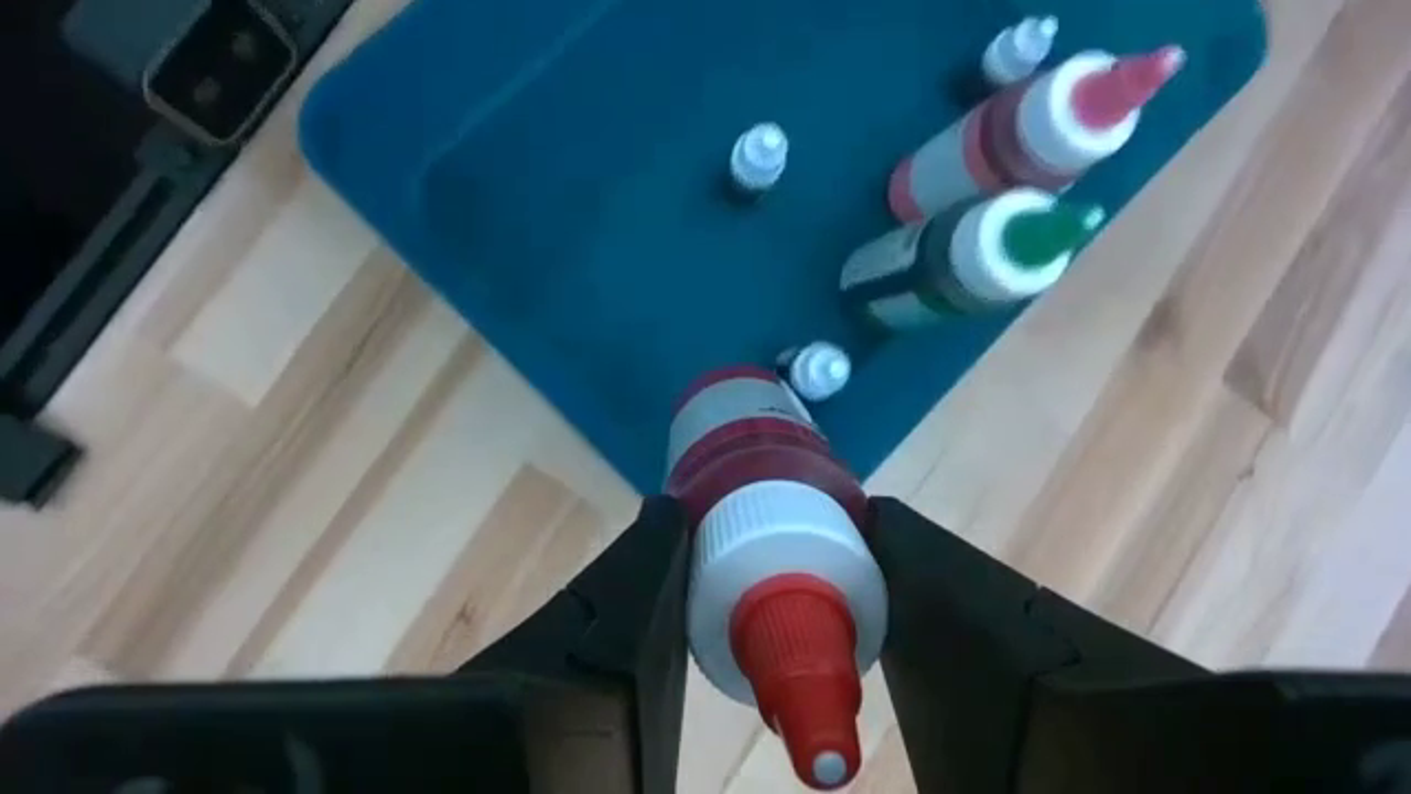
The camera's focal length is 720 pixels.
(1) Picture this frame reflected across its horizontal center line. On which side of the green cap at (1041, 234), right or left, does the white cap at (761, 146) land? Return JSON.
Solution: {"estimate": "left"}
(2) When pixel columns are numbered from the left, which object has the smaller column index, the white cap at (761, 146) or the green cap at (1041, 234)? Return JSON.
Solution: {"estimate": "the white cap"}
